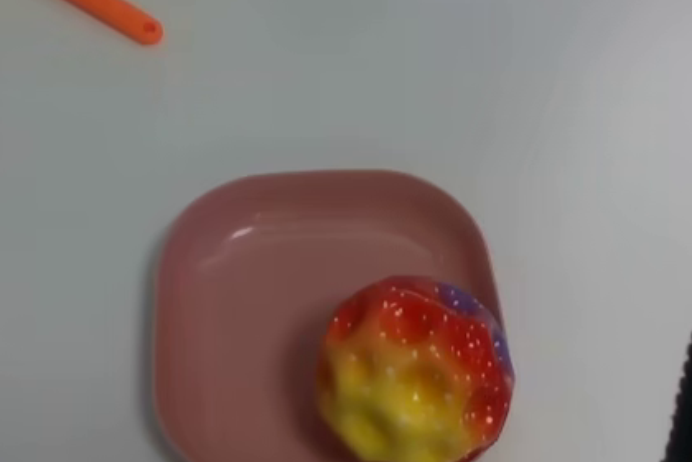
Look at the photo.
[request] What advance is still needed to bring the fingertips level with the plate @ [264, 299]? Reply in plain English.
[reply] Along where the gripper points, the separation between its tips and the plate @ [264, 299] is 250 mm.
